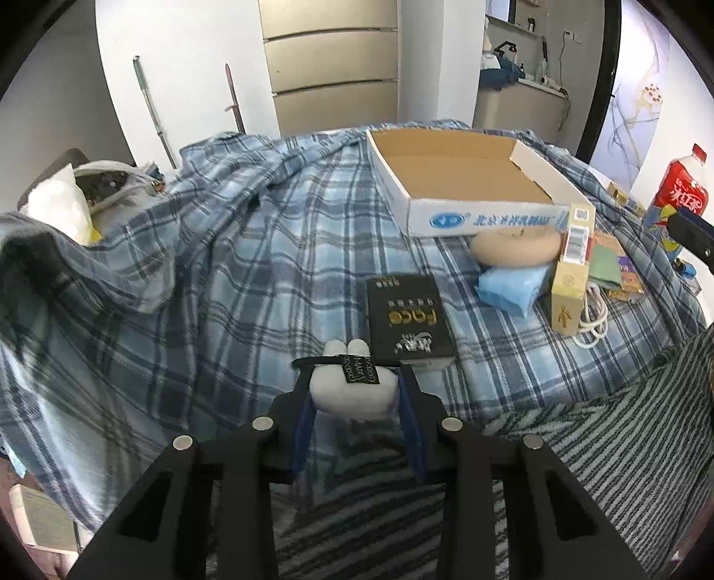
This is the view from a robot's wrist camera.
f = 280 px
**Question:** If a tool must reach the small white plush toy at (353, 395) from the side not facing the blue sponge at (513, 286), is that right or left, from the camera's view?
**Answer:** left

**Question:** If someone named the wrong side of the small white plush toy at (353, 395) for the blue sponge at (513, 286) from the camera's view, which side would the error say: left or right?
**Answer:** left

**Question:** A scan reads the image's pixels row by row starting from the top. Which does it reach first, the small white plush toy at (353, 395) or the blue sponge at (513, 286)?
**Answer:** the blue sponge

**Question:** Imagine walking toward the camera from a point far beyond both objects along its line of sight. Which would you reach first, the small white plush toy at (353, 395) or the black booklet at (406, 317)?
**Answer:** the black booklet

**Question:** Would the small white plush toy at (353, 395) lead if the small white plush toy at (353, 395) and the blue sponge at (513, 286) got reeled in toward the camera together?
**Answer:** yes

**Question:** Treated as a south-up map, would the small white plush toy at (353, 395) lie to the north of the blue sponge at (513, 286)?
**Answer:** yes

